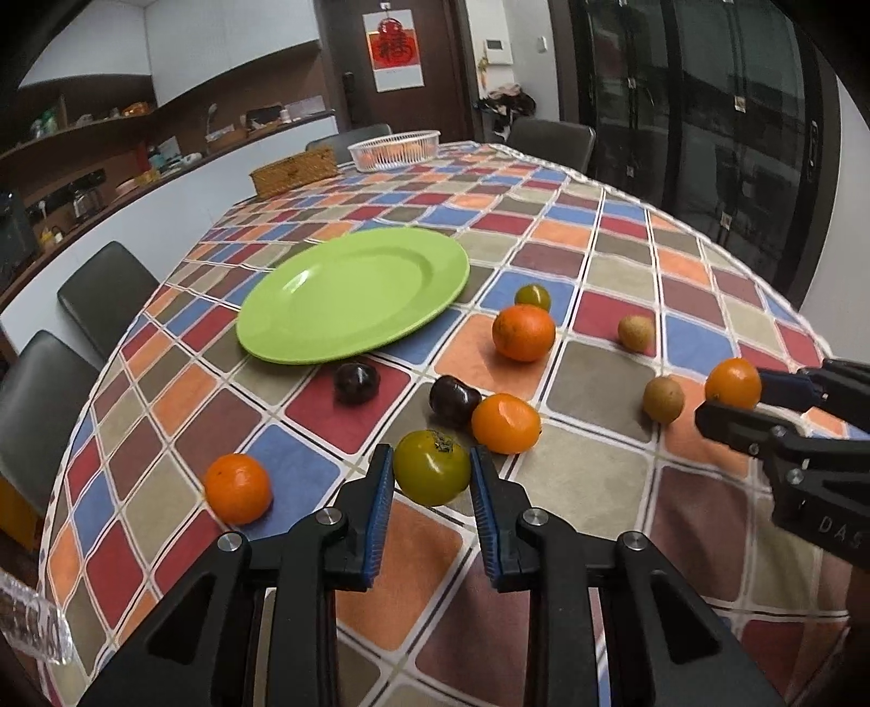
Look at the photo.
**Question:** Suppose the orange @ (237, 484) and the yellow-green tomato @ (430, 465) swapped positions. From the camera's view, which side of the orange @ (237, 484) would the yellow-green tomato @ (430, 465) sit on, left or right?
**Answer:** left

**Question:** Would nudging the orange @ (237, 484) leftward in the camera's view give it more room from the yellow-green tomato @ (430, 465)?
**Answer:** yes

